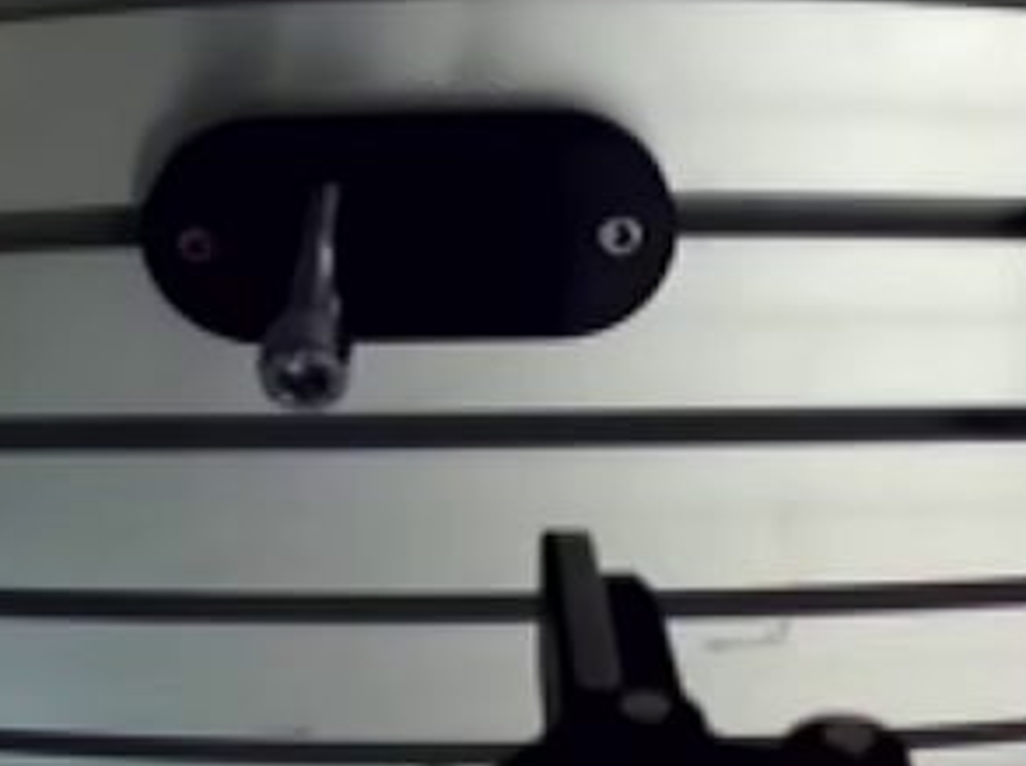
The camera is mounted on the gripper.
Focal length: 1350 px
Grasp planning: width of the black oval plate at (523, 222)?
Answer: 43 millimetres
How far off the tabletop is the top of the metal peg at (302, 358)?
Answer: 55 millimetres
